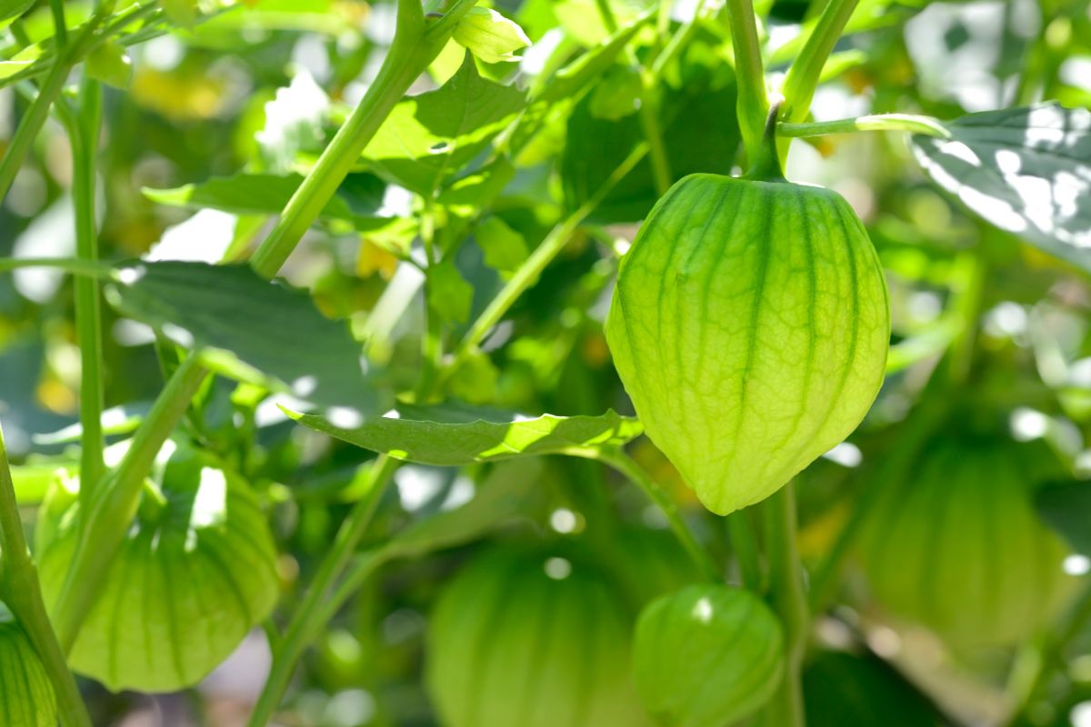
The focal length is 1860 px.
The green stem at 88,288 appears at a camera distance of 14.0 inches.
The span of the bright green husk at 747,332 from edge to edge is 1.8 inches.
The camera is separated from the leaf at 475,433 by 12.6 inches.
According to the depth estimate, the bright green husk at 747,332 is 11.8 inches from the camera.
